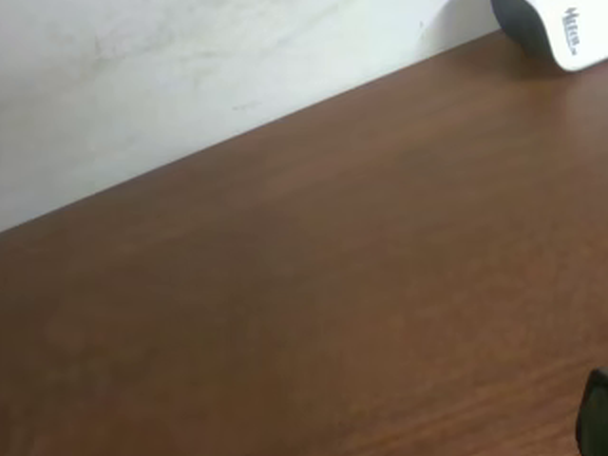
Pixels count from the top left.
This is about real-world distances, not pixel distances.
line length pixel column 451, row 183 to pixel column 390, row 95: 0.172 m.
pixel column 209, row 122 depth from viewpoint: 0.632 m.
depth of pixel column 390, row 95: 0.574 m.
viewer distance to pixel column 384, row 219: 0.427 m.
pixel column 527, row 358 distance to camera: 0.299 m.
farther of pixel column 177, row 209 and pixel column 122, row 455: Pixel column 177, row 209.
